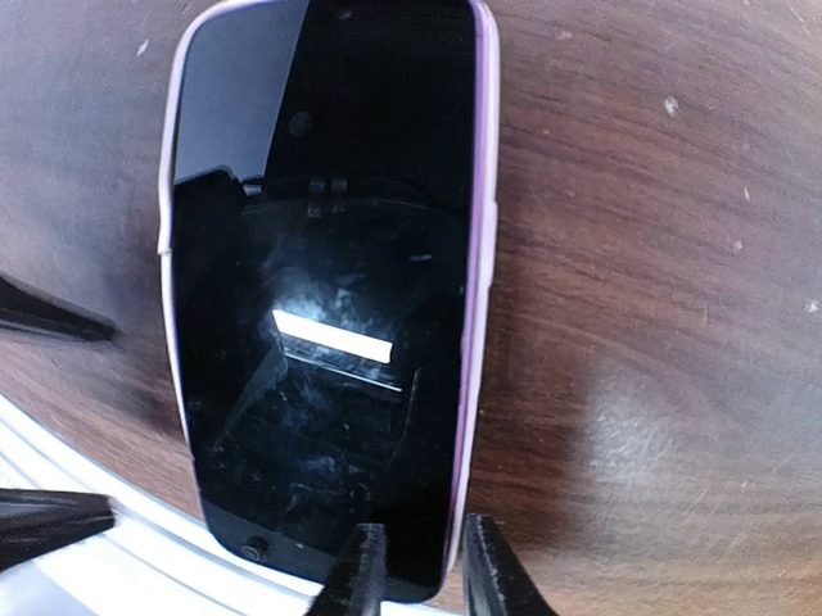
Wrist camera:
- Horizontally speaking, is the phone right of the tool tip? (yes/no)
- No.
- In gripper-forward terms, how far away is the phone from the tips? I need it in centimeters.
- 2.3 cm.
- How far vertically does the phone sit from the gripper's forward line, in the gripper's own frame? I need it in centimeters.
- Up: 8.0 cm.
